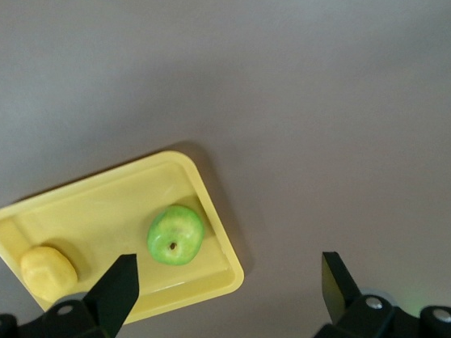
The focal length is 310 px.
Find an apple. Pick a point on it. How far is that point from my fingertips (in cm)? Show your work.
Where the fingertips would meet: pixel (230, 259), depth ≈ 16.4 cm
Apple: pixel (177, 234), depth ≈ 42.1 cm
Ahead = object depth - fingertip depth = 42.1 - 16.4 = 25.7 cm
Right of the fingertips ≈ -8.8 cm
Down from the fingertips ≈ 6.1 cm
Straight-line distance = sqrt(ahead^2 + right^2 + down^2) = sqrt(25.7^2 + (-8.8)^2 + 6.1^2) = 27.8 cm
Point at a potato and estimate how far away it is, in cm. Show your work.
Pixel: (47, 272)
Edge pixels: (28, 249), (62, 293)
Span in the image = sqrt((62 - 28)^2 + (293 - 249)^2) = 56 px
Real span ≈ 8.4 cm
Depth = focal length * real span / span in the image = 310 * 8.4 / 56 = 46.5 cm
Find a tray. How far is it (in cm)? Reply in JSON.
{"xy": [96, 193], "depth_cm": 45.9}
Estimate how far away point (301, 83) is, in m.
0.423
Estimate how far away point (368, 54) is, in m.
0.413
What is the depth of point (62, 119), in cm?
42.8
